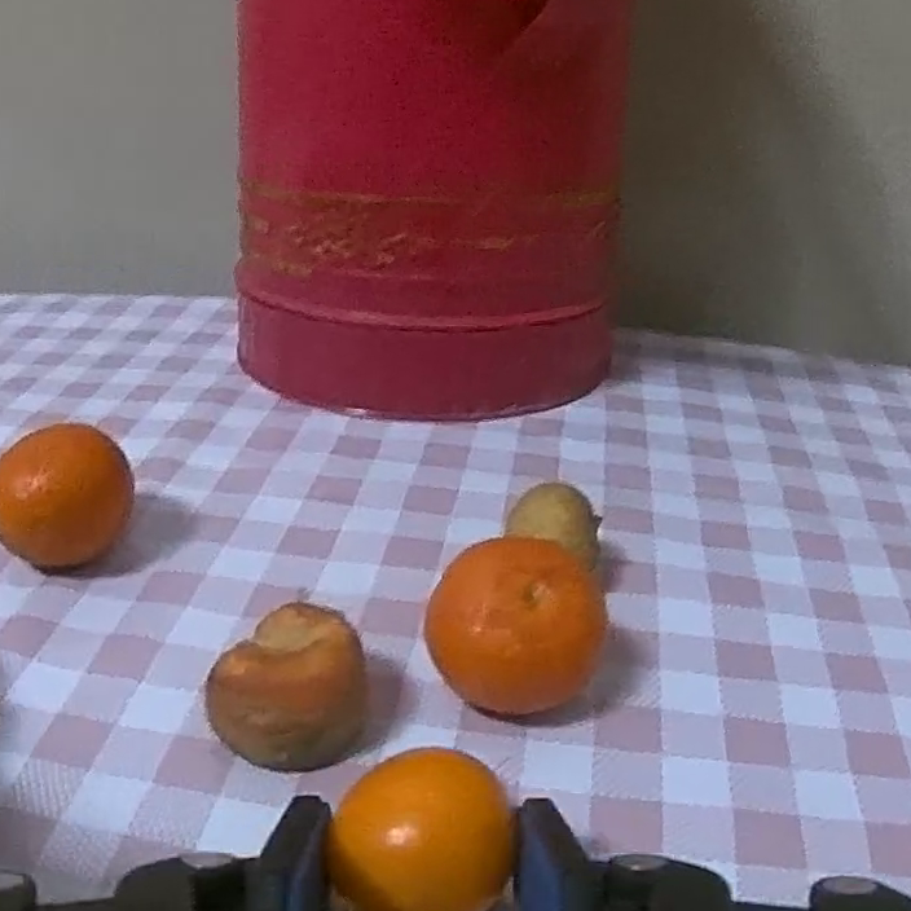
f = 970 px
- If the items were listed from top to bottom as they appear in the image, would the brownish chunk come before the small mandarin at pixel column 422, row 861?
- yes
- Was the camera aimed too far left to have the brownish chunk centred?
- no
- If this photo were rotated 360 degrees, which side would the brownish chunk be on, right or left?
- left
